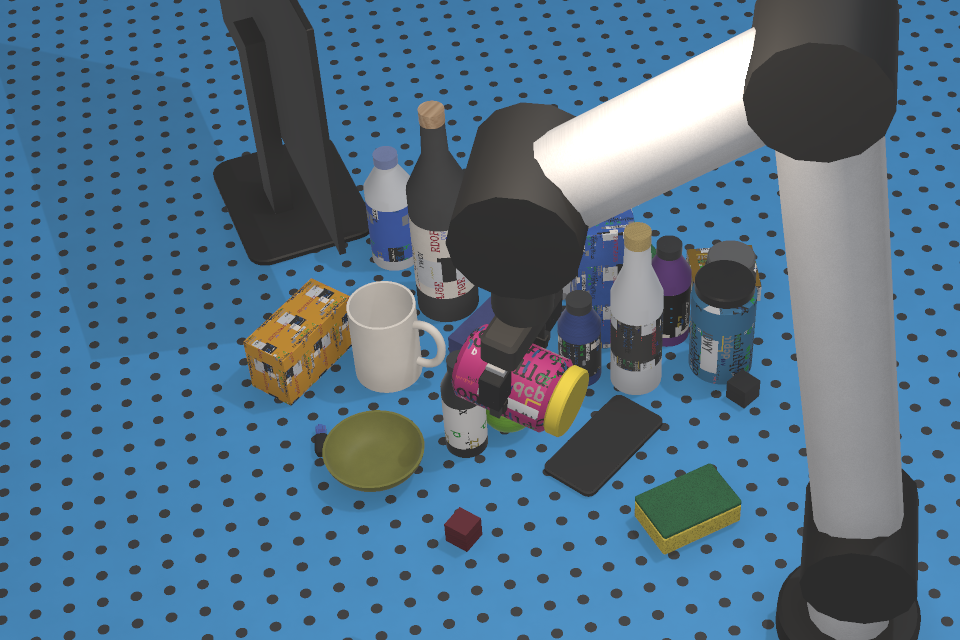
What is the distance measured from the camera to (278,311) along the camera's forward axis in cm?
206.0

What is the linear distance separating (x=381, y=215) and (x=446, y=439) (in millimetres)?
322

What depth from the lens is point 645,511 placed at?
6.151 feet

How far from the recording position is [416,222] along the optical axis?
2.04 m

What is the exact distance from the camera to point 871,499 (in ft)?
5.21

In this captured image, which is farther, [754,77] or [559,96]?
[559,96]

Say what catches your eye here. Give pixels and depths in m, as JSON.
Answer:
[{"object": "cube", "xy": [743, 388], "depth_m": 2.001}, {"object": "jar", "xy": [722, 321], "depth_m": 1.963}]

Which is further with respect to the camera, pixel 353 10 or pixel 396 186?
pixel 353 10

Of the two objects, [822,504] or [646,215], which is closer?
[822,504]

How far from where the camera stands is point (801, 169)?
4.383 ft

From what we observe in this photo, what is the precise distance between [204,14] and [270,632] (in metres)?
1.15

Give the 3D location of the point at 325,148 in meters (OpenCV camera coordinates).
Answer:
(-0.172, -0.191, 1.941)

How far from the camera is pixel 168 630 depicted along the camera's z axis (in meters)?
1.84

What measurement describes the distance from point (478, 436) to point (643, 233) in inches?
11.69

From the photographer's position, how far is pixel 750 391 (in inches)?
78.90

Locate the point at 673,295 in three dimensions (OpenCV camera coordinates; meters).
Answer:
(0.226, -0.029, 2.032)

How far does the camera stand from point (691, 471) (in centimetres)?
191.0

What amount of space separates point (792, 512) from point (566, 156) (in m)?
0.70
